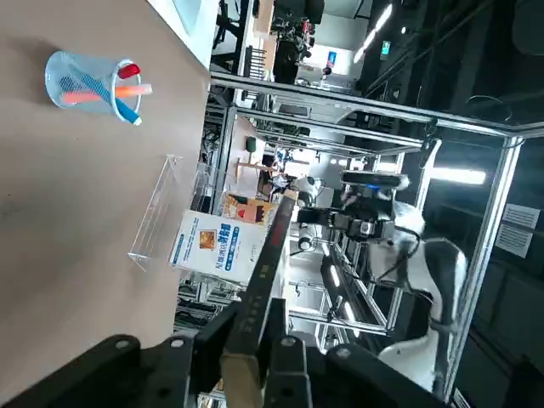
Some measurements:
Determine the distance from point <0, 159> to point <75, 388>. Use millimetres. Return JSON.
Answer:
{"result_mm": 449}
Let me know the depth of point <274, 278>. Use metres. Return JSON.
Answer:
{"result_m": 0.152}
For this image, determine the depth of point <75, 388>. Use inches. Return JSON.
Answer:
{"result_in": 3.3}
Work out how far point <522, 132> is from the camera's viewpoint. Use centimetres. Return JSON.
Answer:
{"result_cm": 112.5}
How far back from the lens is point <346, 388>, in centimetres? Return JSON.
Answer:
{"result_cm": 9.7}
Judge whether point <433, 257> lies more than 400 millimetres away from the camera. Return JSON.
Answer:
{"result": true}
